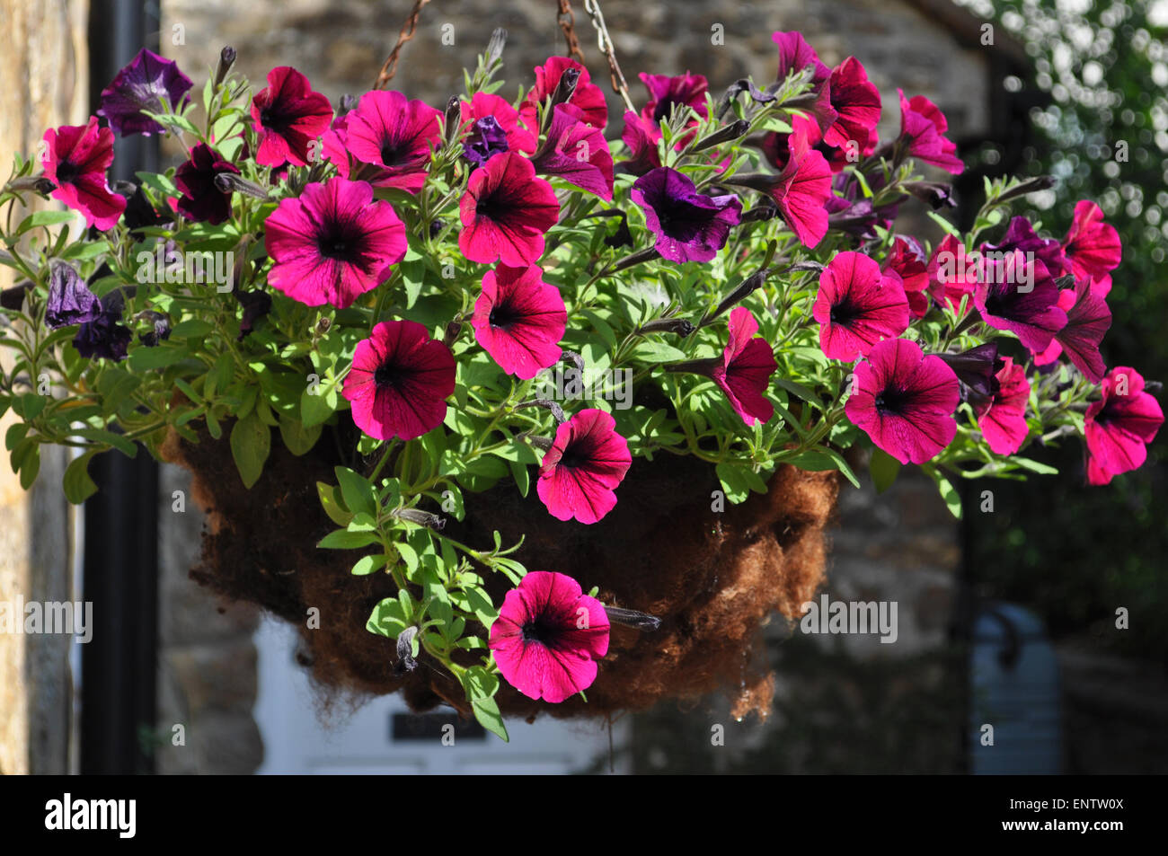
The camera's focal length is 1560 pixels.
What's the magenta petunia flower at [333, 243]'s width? 7.2 cm
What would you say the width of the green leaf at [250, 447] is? 2.2 cm
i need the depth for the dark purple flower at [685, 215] 83.8 cm
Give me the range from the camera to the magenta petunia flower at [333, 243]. 79.5 cm
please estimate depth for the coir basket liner 91.4 cm
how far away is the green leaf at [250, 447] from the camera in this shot 87.7 cm
